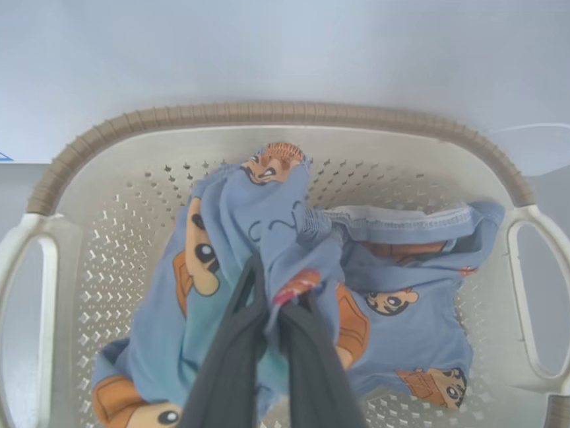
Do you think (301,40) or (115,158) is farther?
(115,158)

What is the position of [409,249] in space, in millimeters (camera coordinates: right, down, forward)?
(82, 23, 216)

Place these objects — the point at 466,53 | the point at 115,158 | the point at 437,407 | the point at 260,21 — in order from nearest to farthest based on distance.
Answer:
the point at 260,21 → the point at 466,53 → the point at 115,158 → the point at 437,407

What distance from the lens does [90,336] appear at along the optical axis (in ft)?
0.604

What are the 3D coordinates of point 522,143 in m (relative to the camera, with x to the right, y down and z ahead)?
(0.195, -0.058, 0.262)

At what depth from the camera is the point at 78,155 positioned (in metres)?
0.166

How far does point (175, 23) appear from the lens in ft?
0.374

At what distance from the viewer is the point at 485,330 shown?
0.750ft

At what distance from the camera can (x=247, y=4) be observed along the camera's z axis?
10.8 centimetres

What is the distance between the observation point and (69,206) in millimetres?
167

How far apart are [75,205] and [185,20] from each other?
0.116 m

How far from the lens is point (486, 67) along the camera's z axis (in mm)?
155

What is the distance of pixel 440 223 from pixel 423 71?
95mm

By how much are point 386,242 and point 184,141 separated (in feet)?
0.484

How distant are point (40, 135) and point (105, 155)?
0.056 meters

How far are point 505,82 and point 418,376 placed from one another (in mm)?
212

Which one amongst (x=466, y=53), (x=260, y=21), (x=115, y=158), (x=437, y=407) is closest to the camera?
(x=260, y=21)

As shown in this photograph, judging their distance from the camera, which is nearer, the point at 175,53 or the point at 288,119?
the point at 175,53

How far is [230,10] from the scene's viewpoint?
110 mm

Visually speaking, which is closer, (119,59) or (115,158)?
(119,59)

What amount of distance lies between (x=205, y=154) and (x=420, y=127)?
135mm

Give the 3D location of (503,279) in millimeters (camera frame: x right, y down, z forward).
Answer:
(144, 43, 215)

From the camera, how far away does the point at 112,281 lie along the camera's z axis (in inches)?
8.14
